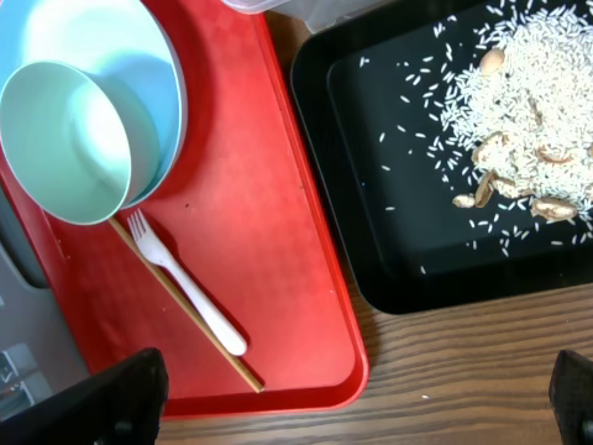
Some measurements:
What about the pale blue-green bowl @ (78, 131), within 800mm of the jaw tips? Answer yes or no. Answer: yes
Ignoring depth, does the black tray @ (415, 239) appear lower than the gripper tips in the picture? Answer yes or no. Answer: no
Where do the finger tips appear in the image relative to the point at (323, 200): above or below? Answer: below
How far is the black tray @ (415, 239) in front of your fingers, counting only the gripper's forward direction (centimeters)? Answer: 19.2cm
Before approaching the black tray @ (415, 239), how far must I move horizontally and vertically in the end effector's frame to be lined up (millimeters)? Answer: 41mm right; 63mm down
